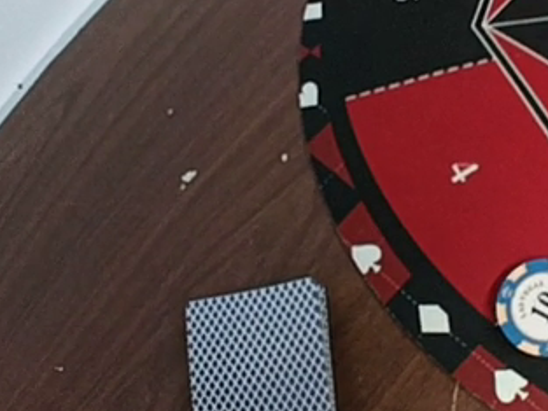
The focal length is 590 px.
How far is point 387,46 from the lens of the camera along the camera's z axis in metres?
0.297

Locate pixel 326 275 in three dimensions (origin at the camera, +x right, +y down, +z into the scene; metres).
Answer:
(0.024, 0.032, 0.265)

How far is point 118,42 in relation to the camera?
0.386 metres

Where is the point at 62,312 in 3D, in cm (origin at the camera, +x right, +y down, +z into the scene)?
(-12.1, 5.9, 31.7)

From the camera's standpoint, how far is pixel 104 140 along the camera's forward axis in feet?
1.159

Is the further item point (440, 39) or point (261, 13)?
point (261, 13)

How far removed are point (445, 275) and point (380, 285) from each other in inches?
1.12

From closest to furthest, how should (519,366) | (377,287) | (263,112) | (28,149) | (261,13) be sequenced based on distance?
1. (519,366)
2. (377,287)
3. (263,112)
4. (261,13)
5. (28,149)

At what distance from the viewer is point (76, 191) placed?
347 millimetres

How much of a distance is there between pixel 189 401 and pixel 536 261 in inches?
6.64

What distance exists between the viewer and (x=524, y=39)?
0.268 meters

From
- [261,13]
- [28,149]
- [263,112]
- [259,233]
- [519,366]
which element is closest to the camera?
[519,366]

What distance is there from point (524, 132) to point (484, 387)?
0.117 m

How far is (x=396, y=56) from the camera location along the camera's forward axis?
29.3 cm

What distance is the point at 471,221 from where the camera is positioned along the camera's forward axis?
24.5 cm

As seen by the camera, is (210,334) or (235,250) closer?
(210,334)

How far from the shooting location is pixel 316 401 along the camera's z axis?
0.229 metres

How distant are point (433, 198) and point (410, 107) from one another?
50 mm

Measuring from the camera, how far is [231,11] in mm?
355

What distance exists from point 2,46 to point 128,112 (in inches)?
5.53

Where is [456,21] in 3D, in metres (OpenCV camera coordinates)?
(0.094, -0.097, 0.288)

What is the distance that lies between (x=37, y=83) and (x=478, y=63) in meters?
0.306

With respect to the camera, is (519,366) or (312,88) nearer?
(519,366)
